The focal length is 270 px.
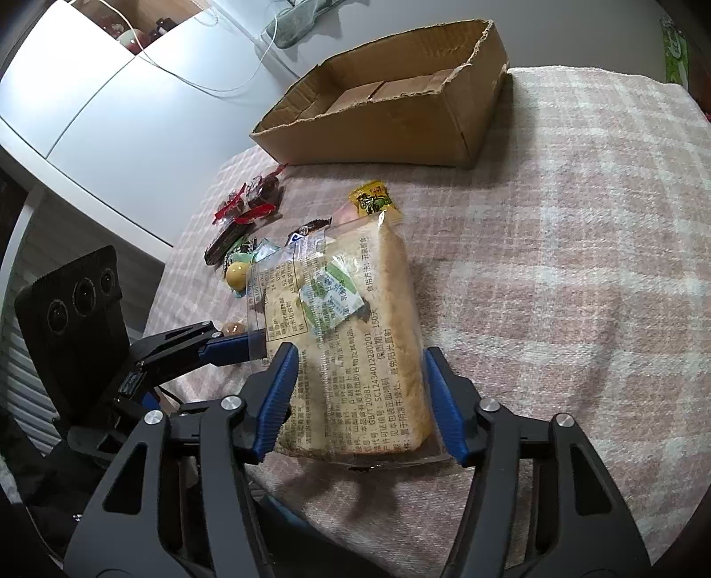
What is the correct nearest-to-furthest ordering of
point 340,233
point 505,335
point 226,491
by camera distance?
point 226,491, point 505,335, point 340,233

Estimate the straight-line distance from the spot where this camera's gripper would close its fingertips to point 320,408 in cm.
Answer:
3.2

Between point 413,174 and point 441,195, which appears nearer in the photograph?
point 441,195

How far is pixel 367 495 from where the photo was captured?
0.110m

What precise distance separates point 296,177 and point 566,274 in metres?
0.278

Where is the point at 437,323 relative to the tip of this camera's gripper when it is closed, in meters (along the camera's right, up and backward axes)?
(0.040, 0.015, -0.006)

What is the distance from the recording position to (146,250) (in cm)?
44.6

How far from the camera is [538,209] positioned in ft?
0.420

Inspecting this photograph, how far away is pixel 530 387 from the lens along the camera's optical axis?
0.097 metres

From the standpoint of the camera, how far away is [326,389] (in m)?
0.113

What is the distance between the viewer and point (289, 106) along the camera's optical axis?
303mm

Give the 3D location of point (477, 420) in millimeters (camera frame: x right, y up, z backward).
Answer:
(37, -42, -69)

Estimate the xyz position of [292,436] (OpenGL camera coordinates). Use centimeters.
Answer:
(-3.1, -7.5, -11.4)

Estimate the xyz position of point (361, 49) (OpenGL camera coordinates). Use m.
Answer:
(0.006, 0.296, -0.257)

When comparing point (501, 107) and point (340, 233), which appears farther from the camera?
point (501, 107)

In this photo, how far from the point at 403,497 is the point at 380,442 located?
45mm

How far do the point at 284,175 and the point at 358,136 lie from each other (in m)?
0.154

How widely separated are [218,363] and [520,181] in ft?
0.734

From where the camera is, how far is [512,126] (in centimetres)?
16.0

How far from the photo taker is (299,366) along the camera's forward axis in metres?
0.124

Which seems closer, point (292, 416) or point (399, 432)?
point (399, 432)

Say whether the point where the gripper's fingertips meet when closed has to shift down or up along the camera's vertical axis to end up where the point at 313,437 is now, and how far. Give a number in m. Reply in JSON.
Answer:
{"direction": "down", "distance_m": 0.034}

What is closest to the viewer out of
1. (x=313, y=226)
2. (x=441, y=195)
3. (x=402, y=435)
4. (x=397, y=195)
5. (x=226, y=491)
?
(x=226, y=491)

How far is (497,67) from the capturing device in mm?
152

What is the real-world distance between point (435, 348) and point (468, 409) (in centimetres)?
3.7

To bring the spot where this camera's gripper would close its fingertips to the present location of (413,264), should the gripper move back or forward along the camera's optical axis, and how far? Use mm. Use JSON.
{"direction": "forward", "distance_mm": 30}

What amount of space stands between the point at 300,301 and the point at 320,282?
0.050 feet
